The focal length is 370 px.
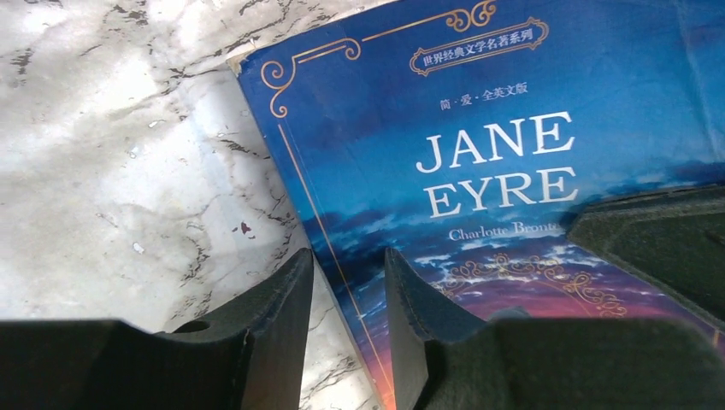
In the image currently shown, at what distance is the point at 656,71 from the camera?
0.10 meters

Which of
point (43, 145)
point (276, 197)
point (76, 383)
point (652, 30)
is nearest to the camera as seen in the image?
point (76, 383)

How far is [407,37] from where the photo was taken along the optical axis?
0.11 meters

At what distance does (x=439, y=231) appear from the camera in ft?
0.47

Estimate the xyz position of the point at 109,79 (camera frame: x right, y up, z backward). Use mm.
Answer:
(-83, 42, -118)

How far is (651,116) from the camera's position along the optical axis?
105mm

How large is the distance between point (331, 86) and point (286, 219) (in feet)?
0.21

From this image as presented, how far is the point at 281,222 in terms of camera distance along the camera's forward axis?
0.518ft

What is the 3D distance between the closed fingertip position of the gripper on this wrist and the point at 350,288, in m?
0.01

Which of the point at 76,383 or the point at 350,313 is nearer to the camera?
the point at 76,383

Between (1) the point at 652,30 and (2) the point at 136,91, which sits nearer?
(1) the point at 652,30

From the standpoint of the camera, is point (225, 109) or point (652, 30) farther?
point (225, 109)

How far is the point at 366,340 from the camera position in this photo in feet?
0.54

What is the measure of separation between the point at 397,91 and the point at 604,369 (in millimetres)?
103

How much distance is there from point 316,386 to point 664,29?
0.664 feet

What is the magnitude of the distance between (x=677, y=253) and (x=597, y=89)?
0.180 ft

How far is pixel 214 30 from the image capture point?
0.12 meters

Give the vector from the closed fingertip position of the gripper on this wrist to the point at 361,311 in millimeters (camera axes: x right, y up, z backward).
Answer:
(5, -25, -9)

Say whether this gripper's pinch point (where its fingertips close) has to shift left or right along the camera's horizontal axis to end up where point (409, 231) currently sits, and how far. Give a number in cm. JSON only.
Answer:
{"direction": "right", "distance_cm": 2.4}

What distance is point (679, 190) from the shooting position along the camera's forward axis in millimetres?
111

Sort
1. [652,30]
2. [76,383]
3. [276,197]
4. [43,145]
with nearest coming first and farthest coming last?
[76,383], [652,30], [43,145], [276,197]

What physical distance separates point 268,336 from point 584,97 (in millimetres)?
107

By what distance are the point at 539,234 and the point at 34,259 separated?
0.583 feet

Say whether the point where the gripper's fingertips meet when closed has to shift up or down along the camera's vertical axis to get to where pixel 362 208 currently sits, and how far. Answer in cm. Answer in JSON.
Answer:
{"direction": "up", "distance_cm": 1.9}

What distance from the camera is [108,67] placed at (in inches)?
4.61

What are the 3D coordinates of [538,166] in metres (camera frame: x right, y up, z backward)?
(0.057, 0.014, -0.121)

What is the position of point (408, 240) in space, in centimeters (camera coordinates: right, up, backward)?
(1.7, -1.2, -14.7)
